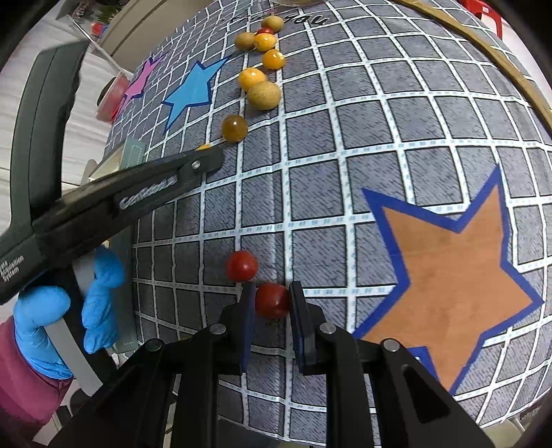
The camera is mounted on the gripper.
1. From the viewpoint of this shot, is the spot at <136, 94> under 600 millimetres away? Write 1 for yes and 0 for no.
1
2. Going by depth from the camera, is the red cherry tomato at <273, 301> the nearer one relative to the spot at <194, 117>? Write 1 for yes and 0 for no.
1
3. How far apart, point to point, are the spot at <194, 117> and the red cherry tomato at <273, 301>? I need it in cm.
20.5
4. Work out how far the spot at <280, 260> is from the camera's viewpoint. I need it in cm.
13.6
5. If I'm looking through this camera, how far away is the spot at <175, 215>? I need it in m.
0.191
